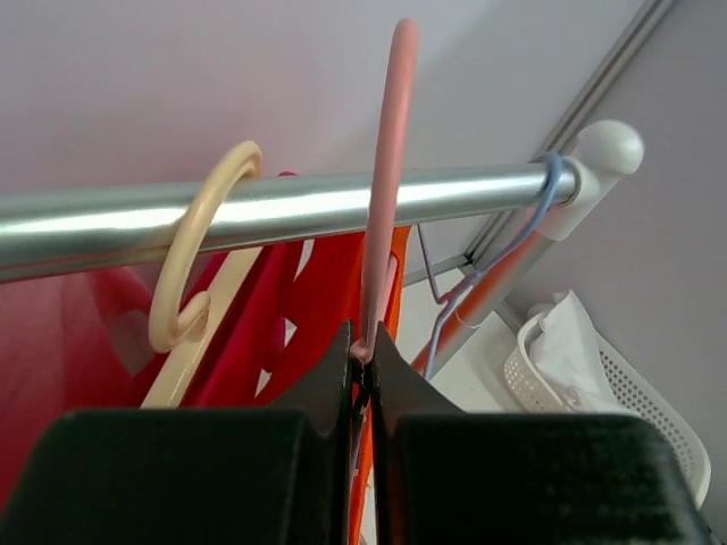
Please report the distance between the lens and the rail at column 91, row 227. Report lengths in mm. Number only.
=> 97
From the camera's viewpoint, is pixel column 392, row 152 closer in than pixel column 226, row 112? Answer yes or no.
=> yes
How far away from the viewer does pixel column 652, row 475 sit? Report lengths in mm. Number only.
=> 31
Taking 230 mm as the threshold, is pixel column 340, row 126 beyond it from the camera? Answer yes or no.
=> yes
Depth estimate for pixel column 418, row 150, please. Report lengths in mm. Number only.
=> 580
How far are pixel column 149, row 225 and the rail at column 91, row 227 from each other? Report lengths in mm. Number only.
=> 12
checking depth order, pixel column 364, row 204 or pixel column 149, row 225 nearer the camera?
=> pixel column 149, row 225
